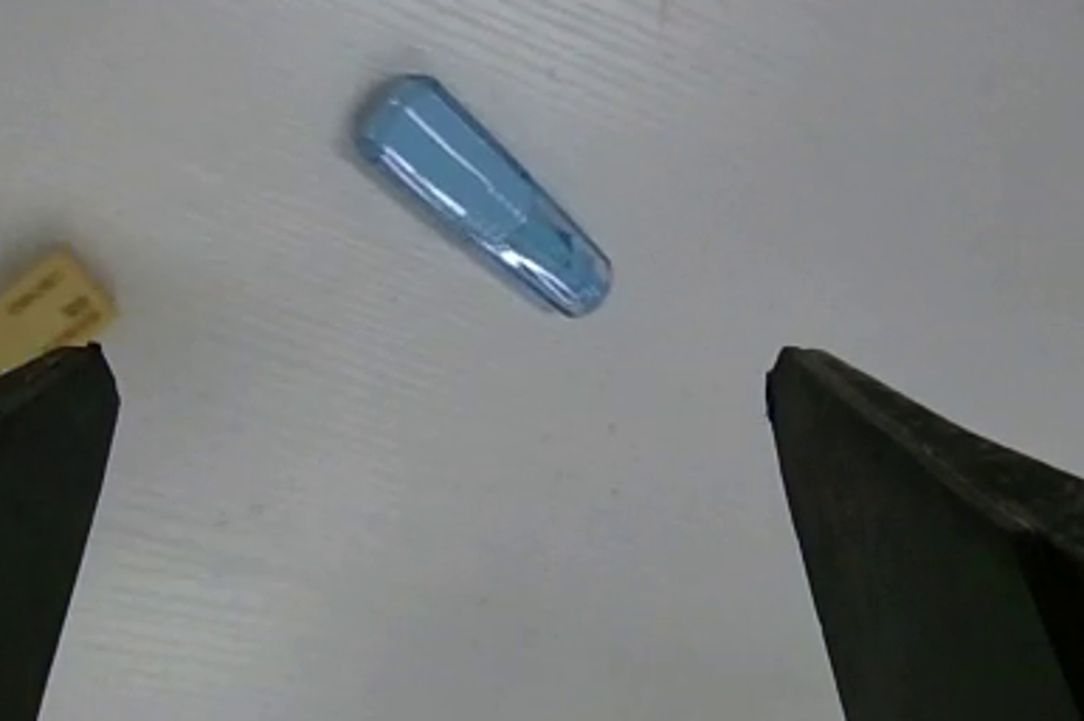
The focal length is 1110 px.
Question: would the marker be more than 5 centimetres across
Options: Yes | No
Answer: No

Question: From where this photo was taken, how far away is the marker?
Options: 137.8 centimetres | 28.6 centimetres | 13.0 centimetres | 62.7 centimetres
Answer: 28.6 centimetres

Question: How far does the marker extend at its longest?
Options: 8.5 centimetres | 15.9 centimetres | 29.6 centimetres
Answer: 8.5 centimetres

